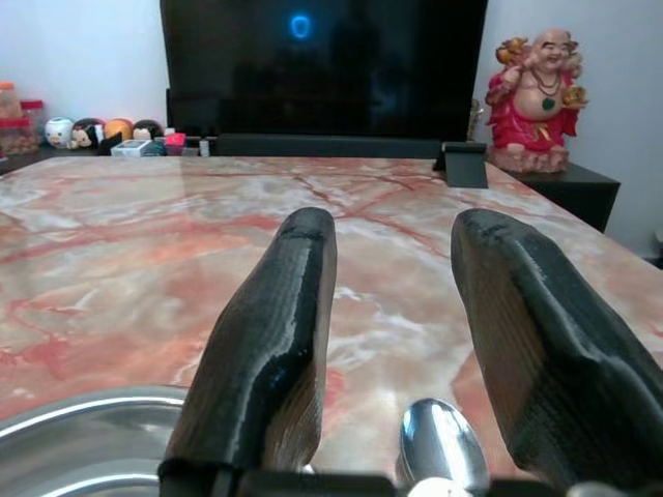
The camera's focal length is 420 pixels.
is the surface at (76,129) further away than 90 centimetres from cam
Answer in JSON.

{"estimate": true}

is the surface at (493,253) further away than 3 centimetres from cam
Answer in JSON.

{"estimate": true}

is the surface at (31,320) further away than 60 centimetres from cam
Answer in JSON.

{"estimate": false}

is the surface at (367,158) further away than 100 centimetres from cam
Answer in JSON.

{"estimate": false}

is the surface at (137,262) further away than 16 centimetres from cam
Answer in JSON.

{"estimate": true}

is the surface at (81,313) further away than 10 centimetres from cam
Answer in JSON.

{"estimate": true}

